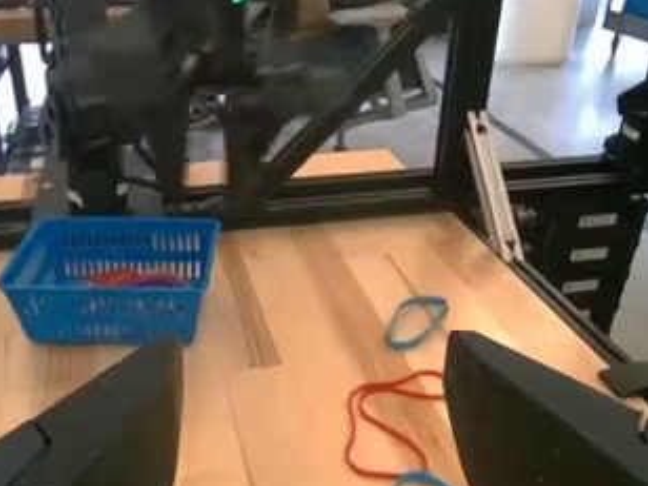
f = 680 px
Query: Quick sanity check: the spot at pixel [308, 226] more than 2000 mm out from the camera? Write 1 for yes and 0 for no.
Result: 0
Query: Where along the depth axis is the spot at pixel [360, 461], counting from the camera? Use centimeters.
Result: About 41.3 cm.
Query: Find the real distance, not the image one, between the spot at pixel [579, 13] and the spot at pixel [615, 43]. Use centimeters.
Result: About 45.1 cm.
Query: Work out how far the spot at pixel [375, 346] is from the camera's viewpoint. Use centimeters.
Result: About 51.9 cm.
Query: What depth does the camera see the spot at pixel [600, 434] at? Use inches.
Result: About 2.9 in.
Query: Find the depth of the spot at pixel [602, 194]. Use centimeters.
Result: About 77.3 cm.
